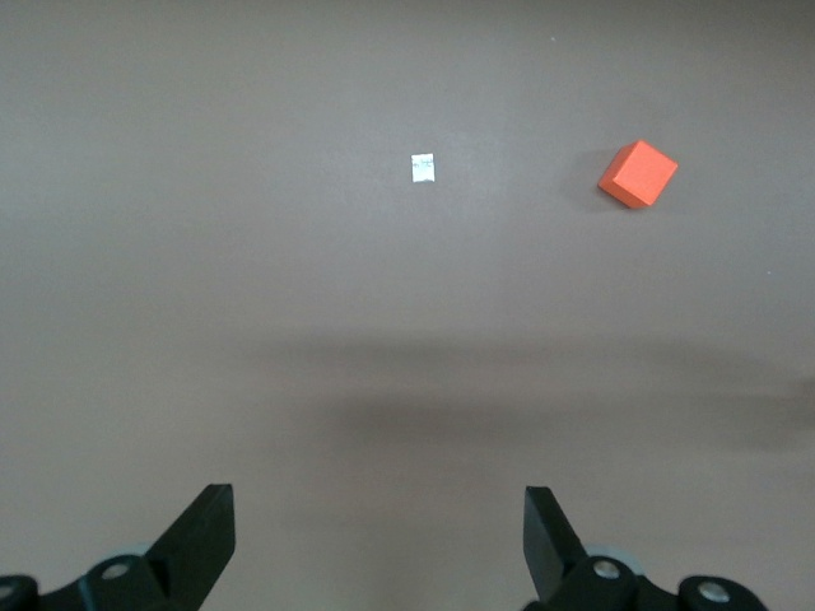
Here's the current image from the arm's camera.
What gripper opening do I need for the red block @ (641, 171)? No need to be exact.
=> 6 centimeters
